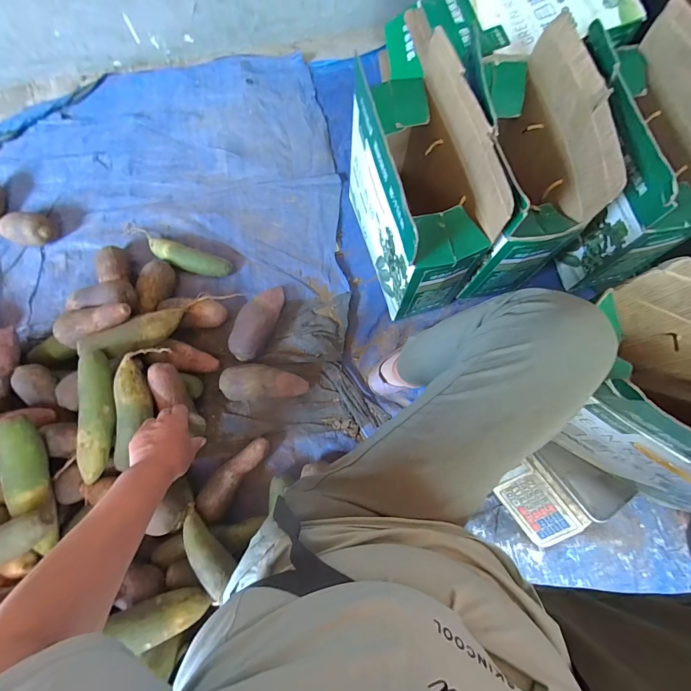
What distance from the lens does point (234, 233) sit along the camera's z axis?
84.9 centimetres

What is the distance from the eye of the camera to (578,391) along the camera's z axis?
0.34m

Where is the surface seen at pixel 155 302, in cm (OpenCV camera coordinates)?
(-40.6, -9.1, 77.2)

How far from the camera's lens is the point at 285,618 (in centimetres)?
22.6

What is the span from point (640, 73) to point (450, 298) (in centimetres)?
48.9

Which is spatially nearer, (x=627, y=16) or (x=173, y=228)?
(x=627, y=16)

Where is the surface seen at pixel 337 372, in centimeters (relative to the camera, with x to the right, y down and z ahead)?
(-1.7, 5.7, 76.5)

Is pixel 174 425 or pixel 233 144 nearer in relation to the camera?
pixel 174 425

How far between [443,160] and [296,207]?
0.35m

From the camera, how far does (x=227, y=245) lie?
84.6 centimetres

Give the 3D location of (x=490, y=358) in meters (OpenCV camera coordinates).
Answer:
(0.146, 0.013, 0.363)

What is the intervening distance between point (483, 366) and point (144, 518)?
1.235ft

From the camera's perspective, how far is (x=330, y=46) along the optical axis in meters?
0.94

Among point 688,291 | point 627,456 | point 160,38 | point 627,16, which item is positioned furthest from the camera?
point 160,38

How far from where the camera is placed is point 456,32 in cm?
65.2

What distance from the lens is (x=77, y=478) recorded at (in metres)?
0.61

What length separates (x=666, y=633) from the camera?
1.138 feet

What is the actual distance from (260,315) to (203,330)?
14.7 centimetres

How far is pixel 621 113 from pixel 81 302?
986mm

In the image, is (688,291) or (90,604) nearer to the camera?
(90,604)

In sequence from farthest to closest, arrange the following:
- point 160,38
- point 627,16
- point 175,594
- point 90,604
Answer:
point 160,38 → point 627,16 → point 175,594 → point 90,604

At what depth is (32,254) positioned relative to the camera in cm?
82.6

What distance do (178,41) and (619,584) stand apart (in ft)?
5.04
